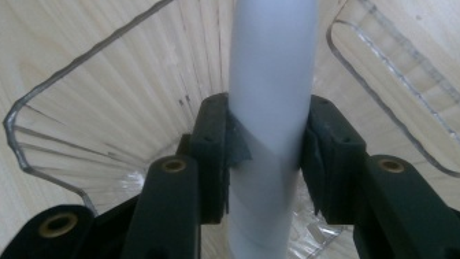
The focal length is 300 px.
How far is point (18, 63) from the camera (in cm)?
18.3
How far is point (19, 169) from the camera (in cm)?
16.7
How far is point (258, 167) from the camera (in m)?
0.09
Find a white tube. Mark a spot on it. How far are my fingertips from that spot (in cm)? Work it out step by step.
Where the fingertips would meet: pixel (259, 120), depth ≈ 11.2 cm
White tube: pixel (275, 11), depth ≈ 7.8 cm
Forward = object depth - fingertip depth = 7.8 - 11.2 = -3.4 cm
Right of the fingertips ≈ 0.2 cm
Down from the fingertips ≈ -3.1 cm
Straight-line distance = sqrt(forward^2 + right^2 + down^2) = sqrt((-3.4)^2 + 0.2^2 + (-3.1)^2) = 4.6 cm
